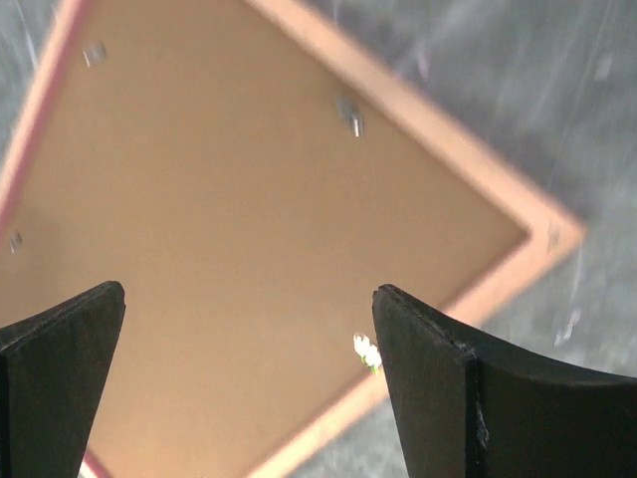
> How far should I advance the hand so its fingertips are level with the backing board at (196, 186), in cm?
14.1
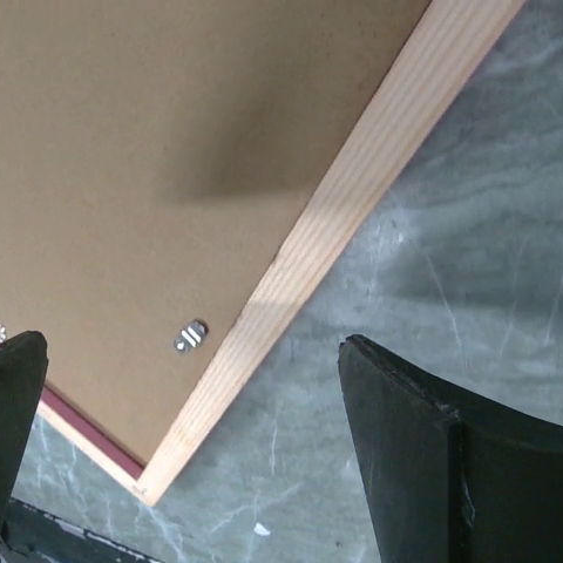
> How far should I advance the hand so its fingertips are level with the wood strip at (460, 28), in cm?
3.6
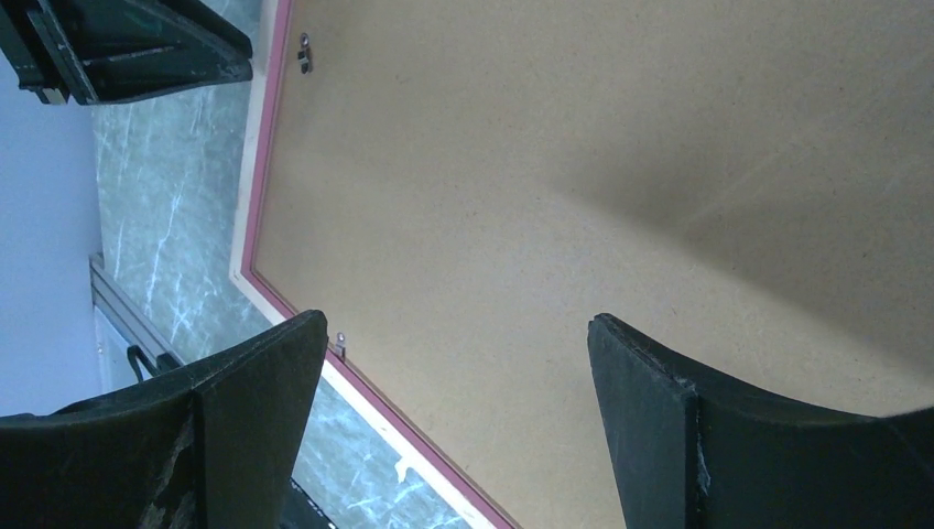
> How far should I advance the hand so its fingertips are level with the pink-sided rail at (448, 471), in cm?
0.8
